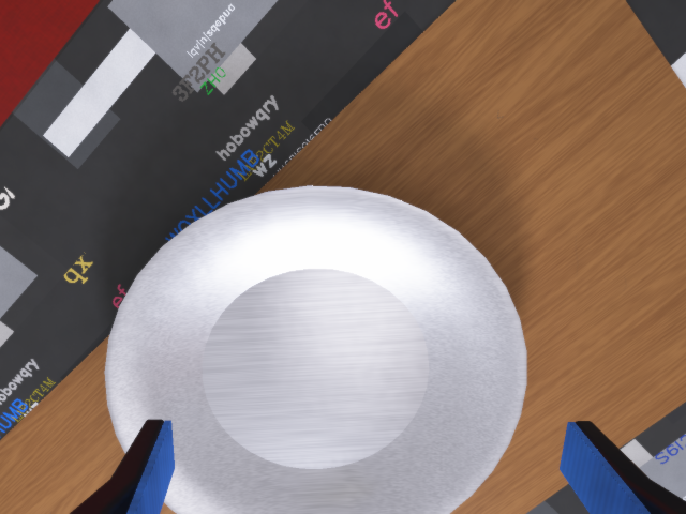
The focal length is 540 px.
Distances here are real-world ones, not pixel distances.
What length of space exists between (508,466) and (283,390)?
0.16 metres

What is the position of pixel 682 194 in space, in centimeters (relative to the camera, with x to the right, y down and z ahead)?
(18.9, -3.5, 31.5)

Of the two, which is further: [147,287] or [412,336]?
[412,336]

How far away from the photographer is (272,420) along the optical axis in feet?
1.09

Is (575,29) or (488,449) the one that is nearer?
(575,29)

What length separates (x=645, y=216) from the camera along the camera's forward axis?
317mm

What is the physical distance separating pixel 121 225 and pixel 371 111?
15.0 cm

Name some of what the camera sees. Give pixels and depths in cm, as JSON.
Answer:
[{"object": "plate", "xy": [319, 358], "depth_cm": 32.3}]

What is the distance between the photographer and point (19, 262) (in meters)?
0.29

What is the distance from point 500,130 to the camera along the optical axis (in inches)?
11.60

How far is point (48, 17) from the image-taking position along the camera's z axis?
971 millimetres

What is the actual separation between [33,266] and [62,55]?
11.7cm

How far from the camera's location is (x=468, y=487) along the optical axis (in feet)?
1.10

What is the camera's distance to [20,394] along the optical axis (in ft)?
1.04

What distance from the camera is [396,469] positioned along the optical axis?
346 millimetres

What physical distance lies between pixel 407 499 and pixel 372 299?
0.441 ft

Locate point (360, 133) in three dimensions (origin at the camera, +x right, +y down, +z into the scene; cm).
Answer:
(0.9, -6.6, 28.8)

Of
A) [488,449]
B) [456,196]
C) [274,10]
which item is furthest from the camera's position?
[488,449]
